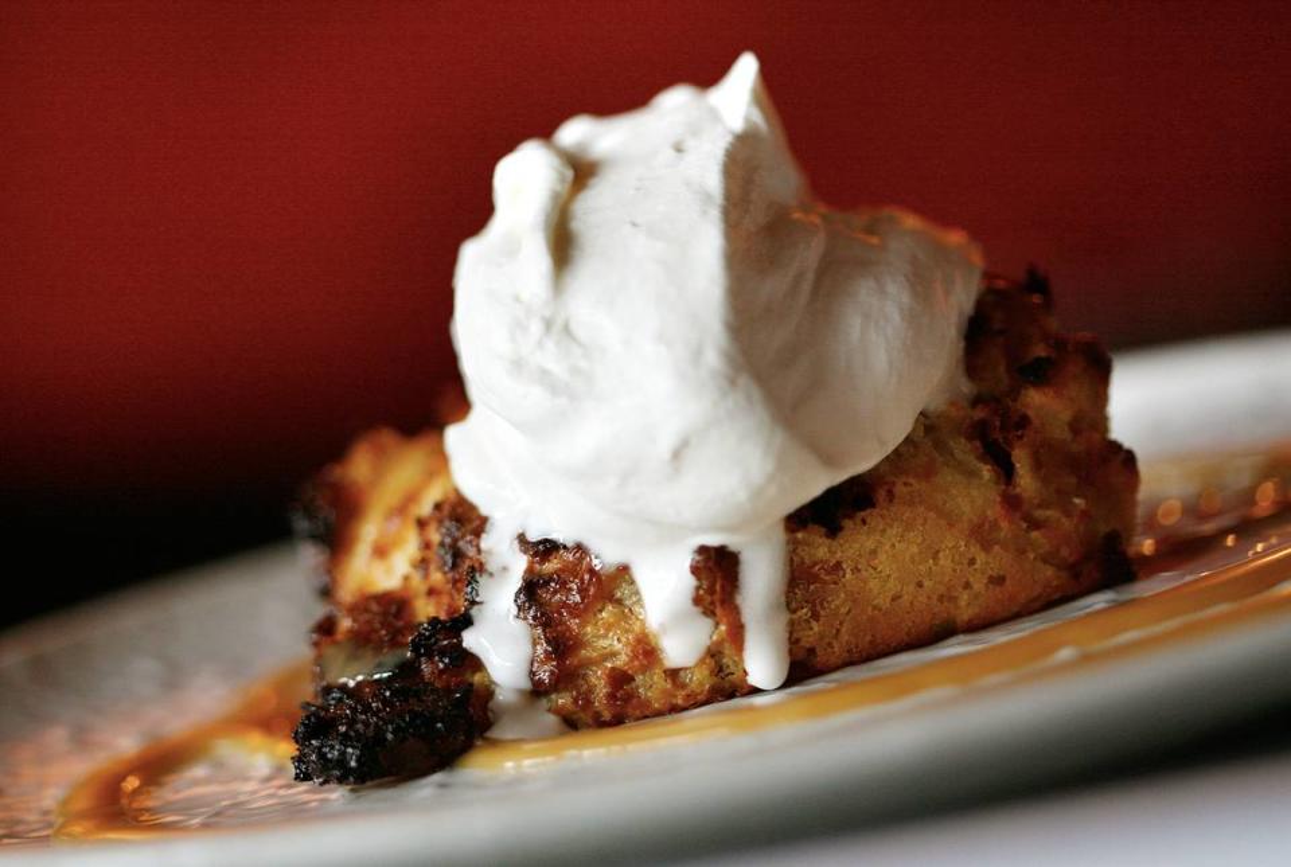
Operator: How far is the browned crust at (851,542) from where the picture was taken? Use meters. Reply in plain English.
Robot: The browned crust at (851,542) has a depth from the camera of 0.250 meters.
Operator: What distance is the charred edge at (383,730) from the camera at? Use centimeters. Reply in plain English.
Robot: The range from the camera to the charred edge at (383,730) is 24.7 centimeters.
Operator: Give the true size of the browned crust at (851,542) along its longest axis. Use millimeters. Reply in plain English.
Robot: In real life, the browned crust at (851,542) is about 102 millimeters long.
